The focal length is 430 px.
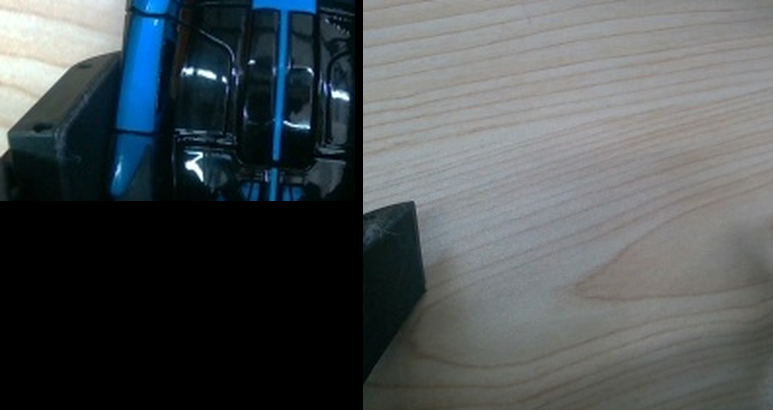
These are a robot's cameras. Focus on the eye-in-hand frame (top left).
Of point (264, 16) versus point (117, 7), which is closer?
point (264, 16)

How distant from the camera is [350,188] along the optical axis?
7.3 centimetres

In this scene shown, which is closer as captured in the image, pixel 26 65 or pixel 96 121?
pixel 96 121

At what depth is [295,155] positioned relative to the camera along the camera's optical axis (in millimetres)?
74

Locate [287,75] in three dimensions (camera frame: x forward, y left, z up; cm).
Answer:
(7.5, -2.0, 0.5)

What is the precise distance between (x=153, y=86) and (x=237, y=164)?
2.1 cm

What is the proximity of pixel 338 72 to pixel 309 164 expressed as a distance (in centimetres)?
1.8

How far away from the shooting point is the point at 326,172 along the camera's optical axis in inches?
2.91

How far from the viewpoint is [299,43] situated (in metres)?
0.075

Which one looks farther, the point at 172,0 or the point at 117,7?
the point at 117,7

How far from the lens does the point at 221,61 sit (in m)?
0.078

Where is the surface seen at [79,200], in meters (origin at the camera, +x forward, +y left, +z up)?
(0.072, 0.016, -0.016)

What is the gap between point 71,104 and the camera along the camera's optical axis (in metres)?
0.071

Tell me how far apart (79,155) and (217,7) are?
36mm

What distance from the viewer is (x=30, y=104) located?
0.112 metres

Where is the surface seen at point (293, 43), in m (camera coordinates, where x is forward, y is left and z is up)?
(0.075, -0.021, 0.010)

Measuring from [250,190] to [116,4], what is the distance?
0.064 meters

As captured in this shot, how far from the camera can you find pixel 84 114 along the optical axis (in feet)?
0.234

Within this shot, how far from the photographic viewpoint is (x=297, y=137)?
0.244 ft

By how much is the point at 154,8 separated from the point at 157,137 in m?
0.024
